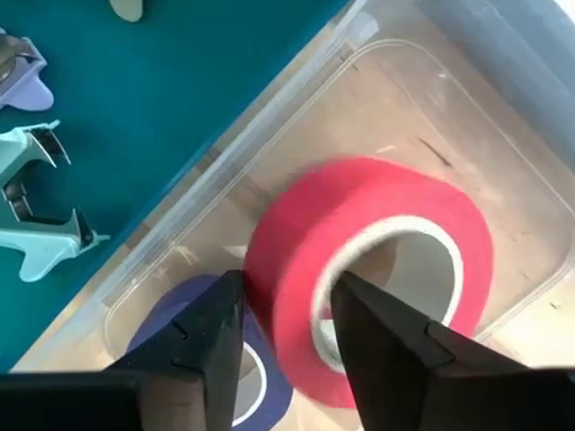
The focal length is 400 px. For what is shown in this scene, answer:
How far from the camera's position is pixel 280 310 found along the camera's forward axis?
0.093m

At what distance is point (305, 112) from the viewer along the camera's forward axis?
5.79 inches

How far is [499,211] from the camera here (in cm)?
15.8

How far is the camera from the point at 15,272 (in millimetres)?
157

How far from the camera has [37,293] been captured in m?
0.158

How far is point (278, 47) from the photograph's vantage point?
0.139 meters

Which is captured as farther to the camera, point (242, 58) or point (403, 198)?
point (242, 58)

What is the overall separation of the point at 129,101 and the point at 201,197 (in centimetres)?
4.4

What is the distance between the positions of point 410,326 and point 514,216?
0.109 metres

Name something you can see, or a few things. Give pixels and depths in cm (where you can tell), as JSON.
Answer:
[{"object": "red tape roll", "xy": [383, 229], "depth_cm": 9.8}, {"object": "clear bin", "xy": [493, 156]}, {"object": "purple roll", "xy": [253, 382], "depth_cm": 14.1}]

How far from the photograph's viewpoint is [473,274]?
0.115m

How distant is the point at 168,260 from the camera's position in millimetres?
159

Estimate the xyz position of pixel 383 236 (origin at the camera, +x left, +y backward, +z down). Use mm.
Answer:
(-23, -99, 5)

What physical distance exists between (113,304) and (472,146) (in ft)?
0.514

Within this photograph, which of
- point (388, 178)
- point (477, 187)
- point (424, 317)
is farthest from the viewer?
point (477, 187)

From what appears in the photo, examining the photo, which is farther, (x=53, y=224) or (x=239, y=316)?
(x=53, y=224)

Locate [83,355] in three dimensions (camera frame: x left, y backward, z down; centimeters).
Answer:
(9.1, -16.9, 6.3)

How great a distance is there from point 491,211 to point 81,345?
0.589ft
